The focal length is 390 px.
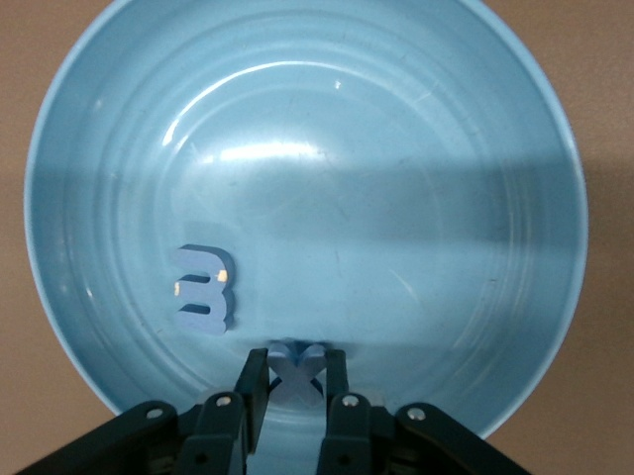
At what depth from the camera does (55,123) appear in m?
0.14

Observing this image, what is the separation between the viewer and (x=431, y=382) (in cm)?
15.3

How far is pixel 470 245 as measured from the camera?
0.478 ft

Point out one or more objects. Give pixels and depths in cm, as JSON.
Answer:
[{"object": "pale blue x-shaped letter", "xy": [294, 367], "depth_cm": 15.4}]

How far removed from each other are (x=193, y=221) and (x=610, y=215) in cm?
16.3

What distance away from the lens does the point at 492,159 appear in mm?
136

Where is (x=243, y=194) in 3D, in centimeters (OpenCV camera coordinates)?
(-3.1, -1.9, 15.4)

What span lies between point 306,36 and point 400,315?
11.2 cm

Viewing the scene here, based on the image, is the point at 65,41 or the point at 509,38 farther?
the point at 65,41

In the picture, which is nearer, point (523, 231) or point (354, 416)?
point (354, 416)

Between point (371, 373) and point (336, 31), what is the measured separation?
133mm

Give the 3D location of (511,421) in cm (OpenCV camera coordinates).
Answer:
(8.3, 7.8, 16.5)

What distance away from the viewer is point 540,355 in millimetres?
131

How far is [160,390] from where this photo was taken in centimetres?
16.8

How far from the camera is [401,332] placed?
0.16m

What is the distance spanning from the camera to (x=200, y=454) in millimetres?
87

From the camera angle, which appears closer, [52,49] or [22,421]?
[52,49]

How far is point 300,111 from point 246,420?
11.0 cm
